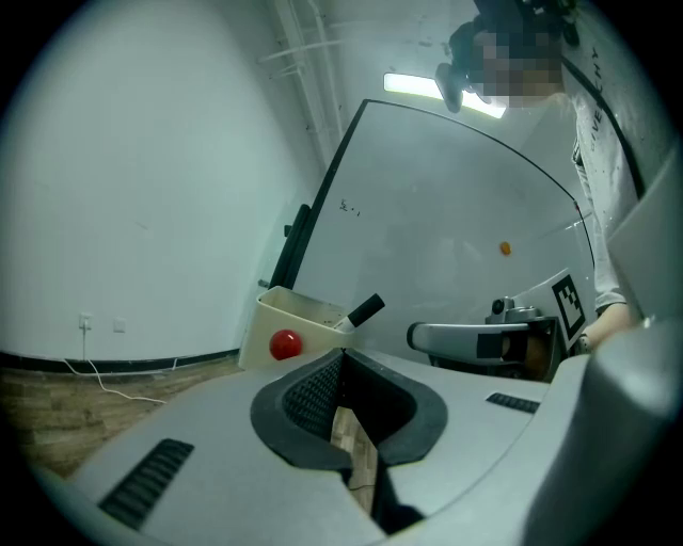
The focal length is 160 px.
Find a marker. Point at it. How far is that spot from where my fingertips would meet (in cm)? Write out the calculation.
Where the fingertips would meet: at (352, 345), depth ≈ 11.0 cm
Marker: at (365, 310), depth ≈ 16.6 cm
Forward = object depth - fingertip depth = 16.6 - 11.0 = 5.6 cm
Right of the fingertips ≈ 1.8 cm
Down from the fingertips ≈ -1.2 cm
Straight-line distance = sqrt(forward^2 + right^2 + down^2) = sqrt(5.6^2 + 1.8^2 + (-1.2)^2) = 6.0 cm
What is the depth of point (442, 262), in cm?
27.7
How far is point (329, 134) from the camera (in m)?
2.04
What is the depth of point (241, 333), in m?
1.84
